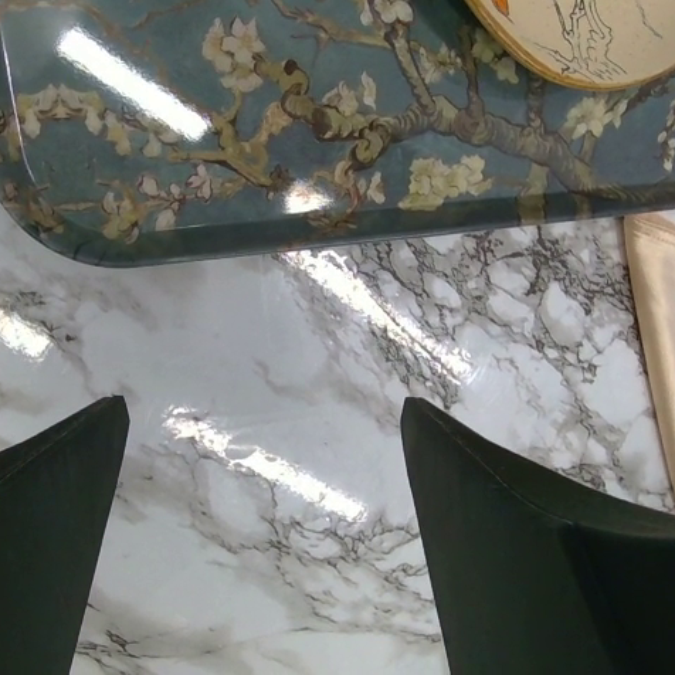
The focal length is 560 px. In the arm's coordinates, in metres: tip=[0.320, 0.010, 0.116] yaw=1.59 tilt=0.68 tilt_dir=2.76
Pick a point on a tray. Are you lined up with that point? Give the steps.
Tray: pixel (166, 128)
Spot straight below the gripper: (203, 328)
Gap right in the image ≈ -0.011 m
Gap up in the image ≈ 0.081 m
Image right, in the arm's axes = (cos(yaw), sin(yaw)) = (cos(1.59), sin(1.59)) = (-0.019, 1.000)
Image up, in the arm's axes = (-sin(yaw), cos(yaw)) = (-1.000, -0.019)
Move = gap right × image right + gap up × image up = -0.011 × (-0.019, 1.000) + 0.081 × (-1.000, -0.019) = (-0.081, -0.013) m
Goal = tip + move = (0.320, 0.010) + (-0.081, -0.013) = (0.239, -0.003) m
Distance to move = √((-0.081)² + (-0.013)²) = 0.082 m
Lined up (within 0.02 m)? 0.082 ≥ 0.02, so no
